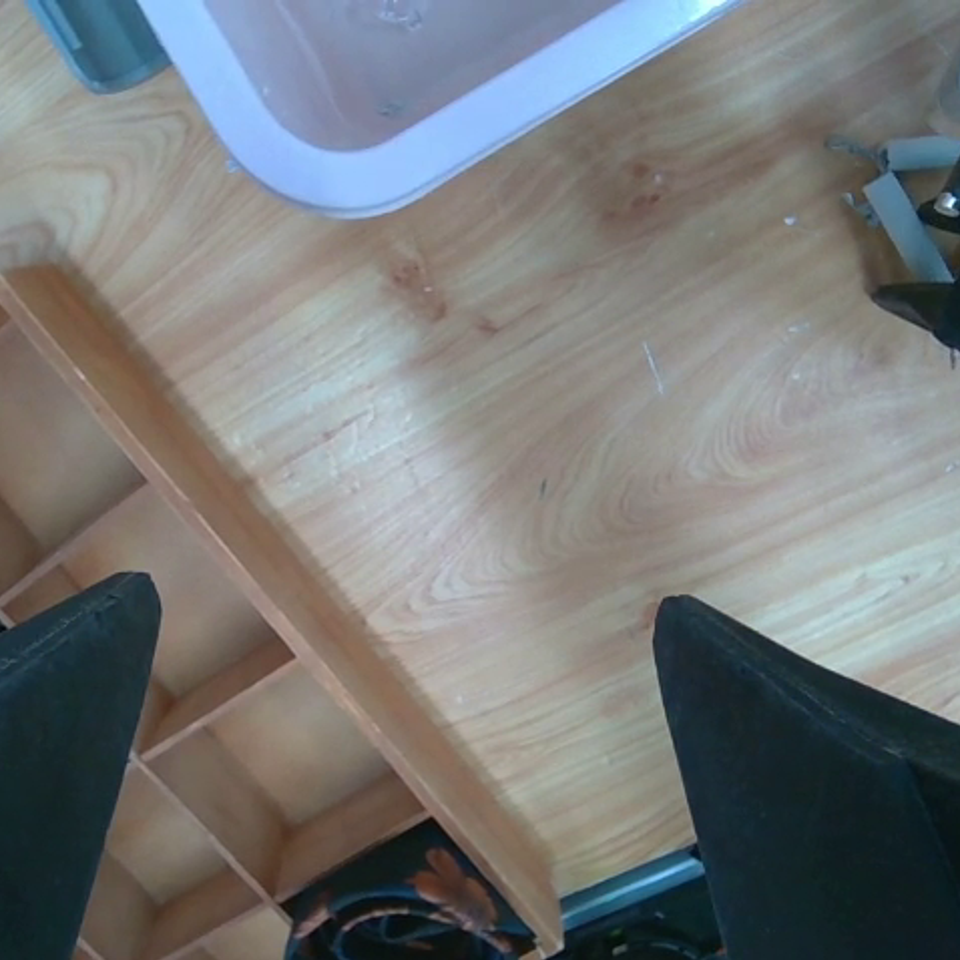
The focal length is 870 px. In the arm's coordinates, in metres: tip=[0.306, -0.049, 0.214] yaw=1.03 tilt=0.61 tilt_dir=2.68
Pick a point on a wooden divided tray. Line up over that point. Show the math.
Wooden divided tray: at (15, 476)
Going straight down, the gripper lands at: (435, 403)
Offset right in the picture: about -0.173 m
Offset up in the picture: about -0.034 m
Picture right, in the arm's axes = (cos(yaw), sin(yaw)) = (cos(1.03), sin(1.03)) = (0.515, 0.857)
Picture up, in the arm's axes = (-sin(yaw), cos(yaw)) = (-0.857, 0.515)
Move = offset right * picture right + offset up * picture up = -0.173 * (0.515, 0.857) + (-0.034) * (-0.857, 0.515) = (-0.060, -0.166) m
New position = tip + move = (0.306, -0.049) + (-0.060, -0.166) = (0.246, -0.215) m
Distance to move = sqrt((-0.060)^2 + (-0.166)^2) = 0.177 m
Lined up before moving (within 0.02 m)? 0.177 >= 0.02, so no
